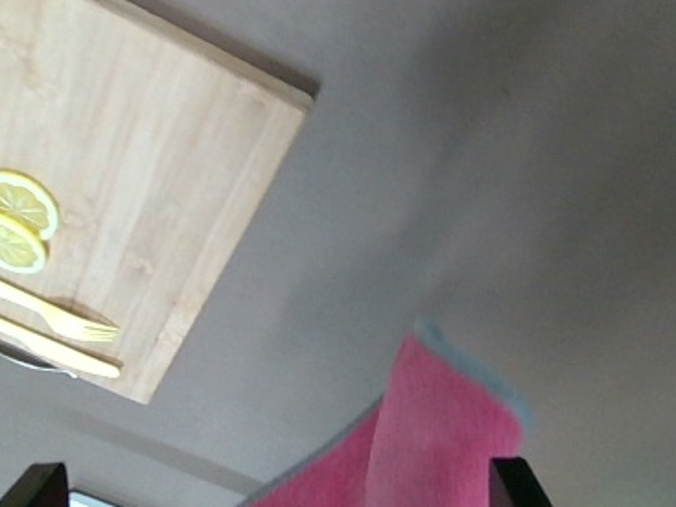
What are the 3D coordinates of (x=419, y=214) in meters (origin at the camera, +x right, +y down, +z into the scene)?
(0.049, -0.024, 0.434)

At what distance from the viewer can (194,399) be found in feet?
1.969

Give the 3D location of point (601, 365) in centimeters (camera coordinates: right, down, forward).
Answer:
(18.0, 7.7, 49.4)

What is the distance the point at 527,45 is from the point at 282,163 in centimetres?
15.5

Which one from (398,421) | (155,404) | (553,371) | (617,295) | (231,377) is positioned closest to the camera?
(398,421)

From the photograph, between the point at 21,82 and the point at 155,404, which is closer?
the point at 21,82

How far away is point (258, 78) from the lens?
1.245ft

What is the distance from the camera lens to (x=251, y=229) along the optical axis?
1.524 feet

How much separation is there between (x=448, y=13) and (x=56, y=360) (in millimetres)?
404

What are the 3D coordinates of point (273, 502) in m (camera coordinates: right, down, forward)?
(-0.019, 0.073, 0.214)

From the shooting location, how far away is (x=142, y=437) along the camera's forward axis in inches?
25.82

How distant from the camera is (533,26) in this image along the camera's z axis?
0.346m

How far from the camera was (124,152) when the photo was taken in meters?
0.419

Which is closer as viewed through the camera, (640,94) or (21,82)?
(640,94)

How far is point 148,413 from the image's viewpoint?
627mm

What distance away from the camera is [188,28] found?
1.236 feet

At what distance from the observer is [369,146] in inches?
16.05

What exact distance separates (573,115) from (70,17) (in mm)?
271

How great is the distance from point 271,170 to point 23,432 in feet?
1.438

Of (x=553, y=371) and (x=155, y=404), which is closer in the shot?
(x=553, y=371)

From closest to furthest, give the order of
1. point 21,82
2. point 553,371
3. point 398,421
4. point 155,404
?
point 398,421 < point 21,82 < point 553,371 < point 155,404

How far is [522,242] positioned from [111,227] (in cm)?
26.1

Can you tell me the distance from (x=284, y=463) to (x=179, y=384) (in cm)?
12.6
